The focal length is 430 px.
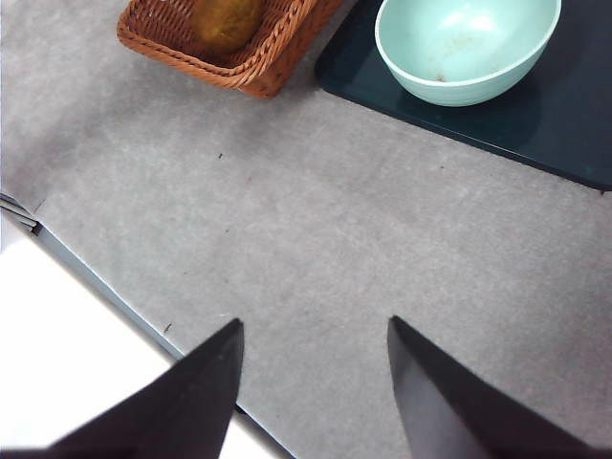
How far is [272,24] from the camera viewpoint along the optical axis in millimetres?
424

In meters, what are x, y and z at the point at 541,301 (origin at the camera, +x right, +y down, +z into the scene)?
(0.142, 0.046, 0.271)

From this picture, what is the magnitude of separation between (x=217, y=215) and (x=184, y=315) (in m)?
0.087

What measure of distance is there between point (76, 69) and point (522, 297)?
0.532m

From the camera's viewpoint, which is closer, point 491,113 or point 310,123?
point 491,113

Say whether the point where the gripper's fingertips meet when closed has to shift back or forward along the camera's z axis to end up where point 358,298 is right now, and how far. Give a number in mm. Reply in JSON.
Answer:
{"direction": "forward", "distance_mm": 185}

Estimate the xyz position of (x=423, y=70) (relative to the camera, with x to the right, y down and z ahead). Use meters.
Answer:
(0.087, -0.126, 0.345)

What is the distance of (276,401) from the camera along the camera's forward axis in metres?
0.300

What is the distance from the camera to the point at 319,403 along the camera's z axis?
0.291 m

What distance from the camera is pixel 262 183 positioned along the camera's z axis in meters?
0.370

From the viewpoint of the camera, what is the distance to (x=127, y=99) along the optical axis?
0.465 m

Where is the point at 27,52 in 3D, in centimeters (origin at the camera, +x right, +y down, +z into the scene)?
(-37.6, -23.1, 56.5)

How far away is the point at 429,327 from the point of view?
0.938 feet

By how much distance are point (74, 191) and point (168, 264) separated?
154mm

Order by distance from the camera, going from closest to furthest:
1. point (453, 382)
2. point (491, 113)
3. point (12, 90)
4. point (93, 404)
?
1. point (453, 382)
2. point (491, 113)
3. point (93, 404)
4. point (12, 90)

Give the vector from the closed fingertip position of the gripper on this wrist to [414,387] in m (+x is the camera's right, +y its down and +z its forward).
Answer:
(0.021, 0.006, -0.027)

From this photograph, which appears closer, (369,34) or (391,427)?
(391,427)

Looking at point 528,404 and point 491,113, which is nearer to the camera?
point 528,404

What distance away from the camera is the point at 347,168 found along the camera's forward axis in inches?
13.75

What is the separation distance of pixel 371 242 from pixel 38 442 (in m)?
0.313

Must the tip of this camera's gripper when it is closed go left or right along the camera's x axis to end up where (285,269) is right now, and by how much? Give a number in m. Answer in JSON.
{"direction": "left", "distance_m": 0.023}

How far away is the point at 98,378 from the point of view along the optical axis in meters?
0.352

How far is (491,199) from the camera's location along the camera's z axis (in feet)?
0.995

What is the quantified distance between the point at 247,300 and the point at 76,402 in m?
0.165

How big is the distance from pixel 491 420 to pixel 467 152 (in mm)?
278

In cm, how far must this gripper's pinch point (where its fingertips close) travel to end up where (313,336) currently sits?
19.2

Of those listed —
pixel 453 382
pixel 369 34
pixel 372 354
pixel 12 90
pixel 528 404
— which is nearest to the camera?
pixel 453 382
